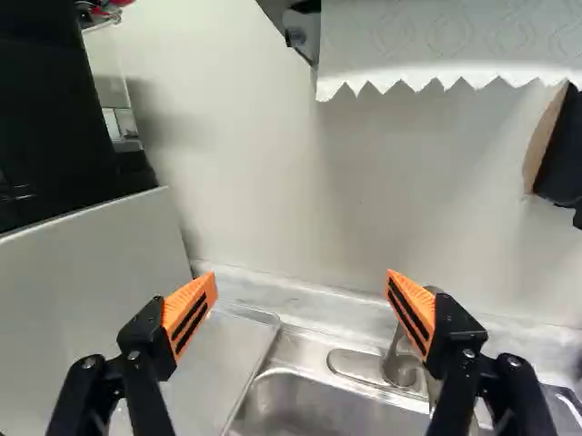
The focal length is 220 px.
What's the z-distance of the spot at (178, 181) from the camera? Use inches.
about 20.0 in
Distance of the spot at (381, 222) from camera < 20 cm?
no
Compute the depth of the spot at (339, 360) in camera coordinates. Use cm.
about 43.0 cm
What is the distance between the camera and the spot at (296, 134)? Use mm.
about 389 mm
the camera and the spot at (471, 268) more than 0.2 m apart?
yes
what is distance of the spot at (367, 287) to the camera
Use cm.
about 47.4 cm
